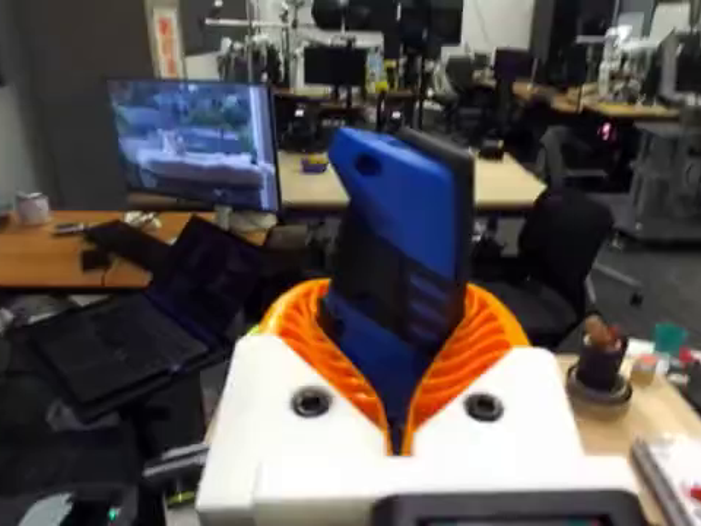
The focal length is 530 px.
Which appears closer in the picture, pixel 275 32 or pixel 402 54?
pixel 275 32

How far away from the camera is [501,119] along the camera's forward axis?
17.646 feet

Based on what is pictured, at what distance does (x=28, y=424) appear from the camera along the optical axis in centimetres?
189.8

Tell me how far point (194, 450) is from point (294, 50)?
4.86 meters

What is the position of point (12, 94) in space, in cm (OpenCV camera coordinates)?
(-161.2, -80.9, 263.7)

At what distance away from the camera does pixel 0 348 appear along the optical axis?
90.38 inches

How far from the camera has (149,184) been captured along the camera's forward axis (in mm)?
1608

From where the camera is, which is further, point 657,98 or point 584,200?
point 657,98

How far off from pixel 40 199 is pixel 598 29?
550.9 centimetres

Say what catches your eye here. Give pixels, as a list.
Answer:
- blue screwdriver [397, 219]

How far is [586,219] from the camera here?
6.041ft

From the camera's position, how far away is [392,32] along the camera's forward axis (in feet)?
17.63

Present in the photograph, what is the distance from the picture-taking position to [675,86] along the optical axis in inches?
144.98

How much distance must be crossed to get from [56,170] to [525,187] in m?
2.31

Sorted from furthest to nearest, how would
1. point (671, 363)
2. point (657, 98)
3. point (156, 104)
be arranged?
1. point (657, 98)
2. point (156, 104)
3. point (671, 363)

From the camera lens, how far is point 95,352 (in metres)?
0.95

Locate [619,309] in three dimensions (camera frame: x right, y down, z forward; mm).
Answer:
(1406, 240, 2713)

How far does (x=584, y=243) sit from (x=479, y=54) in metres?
4.79
